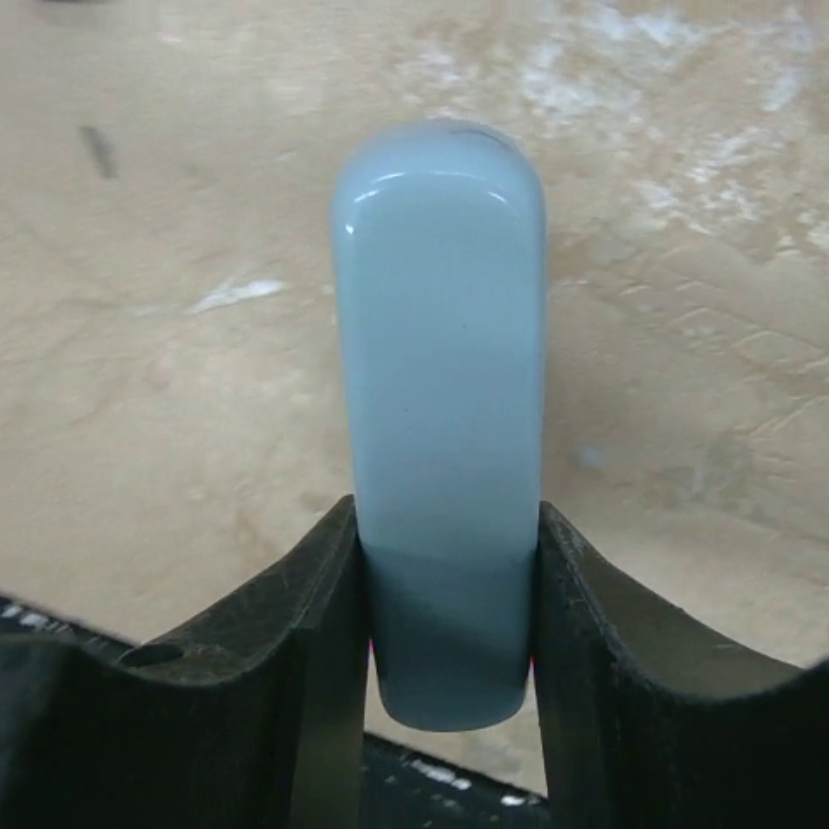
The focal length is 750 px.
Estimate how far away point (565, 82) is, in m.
0.175
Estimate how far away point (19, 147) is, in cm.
19.5
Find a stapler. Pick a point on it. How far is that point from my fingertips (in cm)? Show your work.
Where the fingertips would meet: pixel (449, 558), depth: about 14.8 cm
Stapler: pixel (439, 346), depth: about 9.9 cm
Forward = object depth - fingertip depth = 9.9 - 14.8 = -4.9 cm
Right of the fingertips: about -0.1 cm
Down from the fingertips: about -3.6 cm
Straight-line distance = sqrt(forward^2 + right^2 + down^2) = sqrt((-4.9)^2 + (-0.1)^2 + (-3.6)^2) = 6.1 cm
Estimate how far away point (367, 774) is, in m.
0.233
